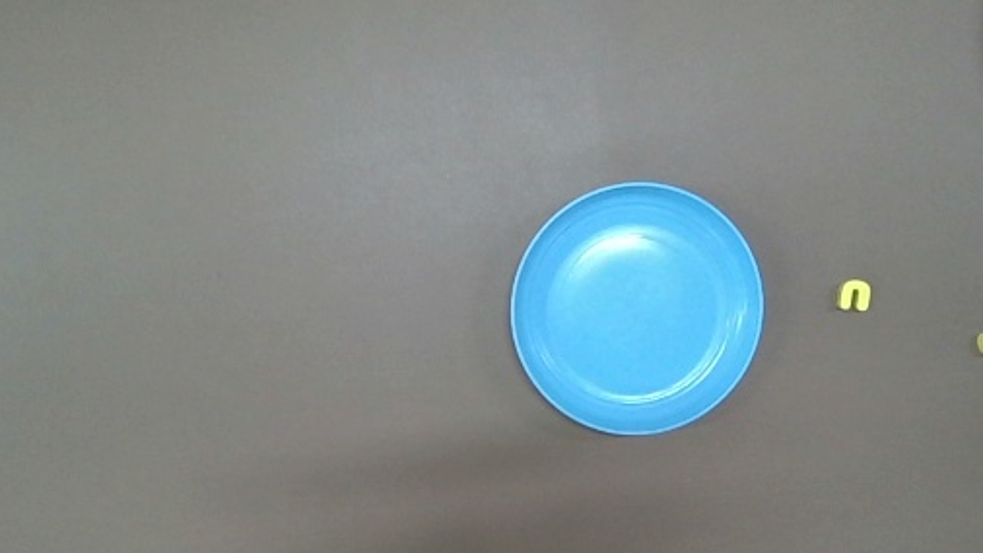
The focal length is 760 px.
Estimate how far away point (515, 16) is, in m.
0.580
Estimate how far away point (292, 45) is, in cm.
58.2
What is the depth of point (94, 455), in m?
0.628
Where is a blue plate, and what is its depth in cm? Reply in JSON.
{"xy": [638, 305], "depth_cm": 60.5}
